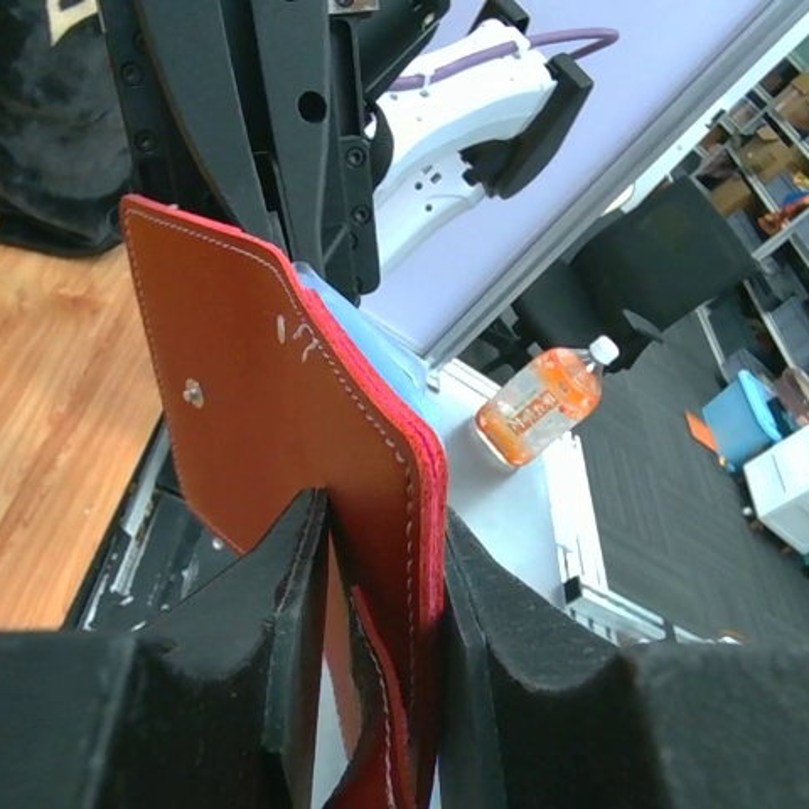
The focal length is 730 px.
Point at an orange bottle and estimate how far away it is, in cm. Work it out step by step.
Pixel: (545, 400)
Endpoints: (490, 448), (612, 342)
Span in pixels = sqrt((612 - 490)^2 + (448 - 342)^2) = 162 px
True span ≈ 20.4 cm
Depth = focal length * true span / span in pixels = 730 * 20.4 / 162 = 91.9 cm
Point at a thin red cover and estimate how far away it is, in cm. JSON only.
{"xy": [312, 439], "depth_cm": 14.6}
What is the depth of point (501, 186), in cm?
54.9
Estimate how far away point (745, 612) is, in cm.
302.5
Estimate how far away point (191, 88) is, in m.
0.185
